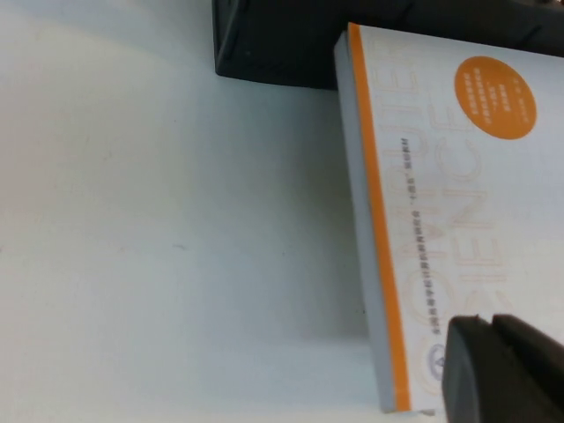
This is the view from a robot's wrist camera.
Depth to the point at (363, 113), please.
(a) 0.269 m
(b) 0.064 m
(c) 0.103 m
(d) 0.167 m
(a)
Depth estimate for the point at (326, 283), please.
(a) 0.458 m
(b) 0.313 m
(b)
Is the point at (493, 271) at a shallower depth than the point at (133, 129)?
(a) No
(b) Yes
(b)
The point at (537, 39): more than 0.5 m from the lens or not?
(a) No
(b) Yes
(a)
Tell me the distance between the camera and the point at (195, 145).
(a) 0.919 m
(b) 0.548 m
(c) 0.327 m
(d) 1.539 m
(c)
Straight-line distance, the point at (537, 39) to the point at (195, 145)?
(a) 0.403 m
(b) 0.222 m
(b)
I'd like to know the distance between the point at (363, 113) and the point at (389, 147).
(a) 0.044 m
(b) 0.088 m
(c) 0.022 m
(d) 0.174 m
(c)
Guess how far the point at (389, 147) is from the lens.
(a) 0.264 m
(b) 1.268 m
(c) 0.752 m
(d) 0.445 m
(a)
